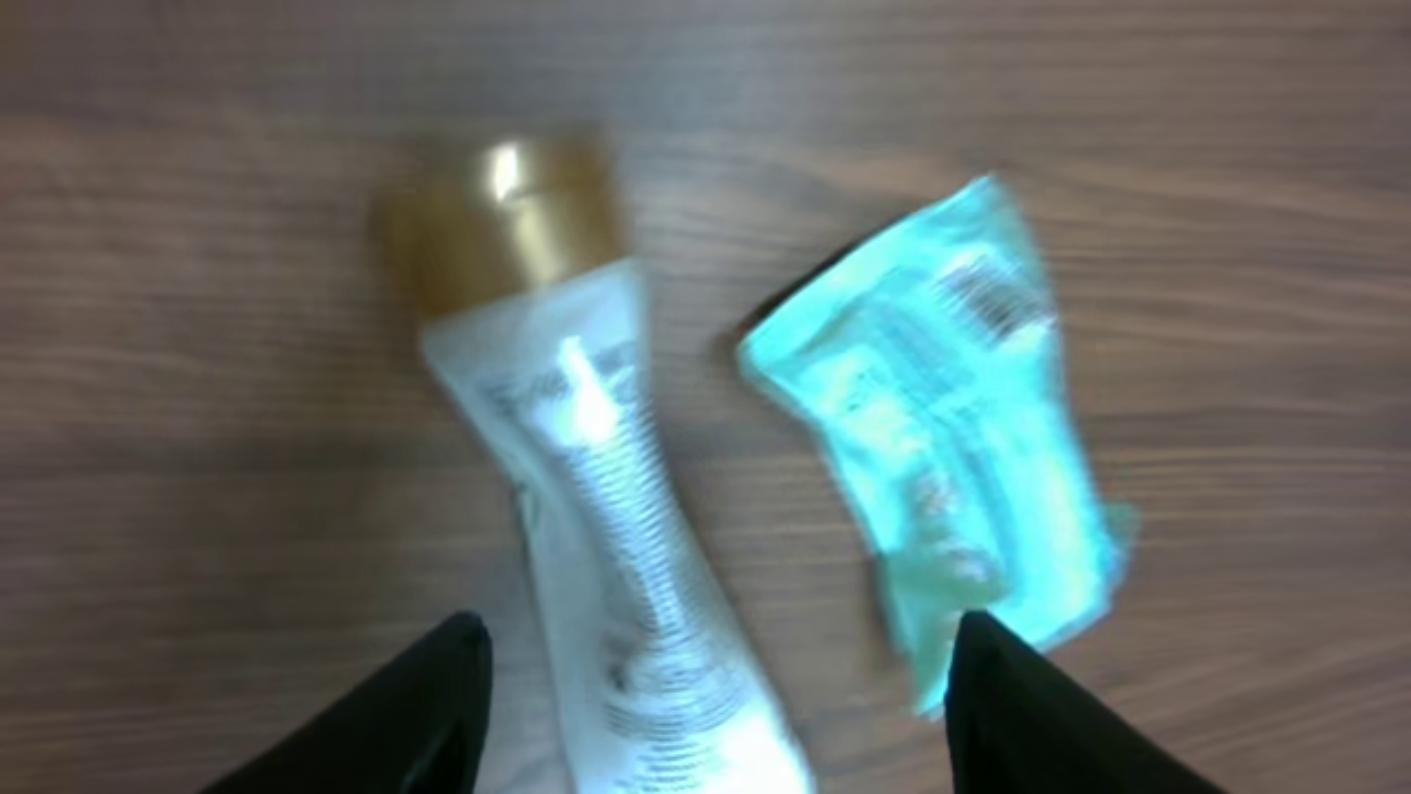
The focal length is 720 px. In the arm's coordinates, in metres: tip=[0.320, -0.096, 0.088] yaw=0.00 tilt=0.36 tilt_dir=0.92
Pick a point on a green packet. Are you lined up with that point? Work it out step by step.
Green packet: at (905, 353)
Where the gripper would land: (620, 464)
Offset right in the image ≈ 0.070 m
Offset up in the image ≈ 0.031 m
Image right, in the arm's axes = (cos(yaw), sin(yaw)) = (cos(0.00), sin(0.00)) = (1.000, 0.000)
Image up, in the arm's axes = (-sin(yaw), cos(yaw)) = (0.000, 1.000)
Move = offset right * image right + offset up * image up = 0.070 * (1.000, 0.000) + 0.031 * (0.000, 1.000) = (0.070, 0.031) m
Goal = tip + move = (0.320, -0.096) + (0.070, 0.031) = (0.390, -0.065) m
Distance to move = sqrt(0.070^2 + 0.031^2) = 0.077 m
Lined up (within 0.02 m)? 0.077 >= 0.02, so no
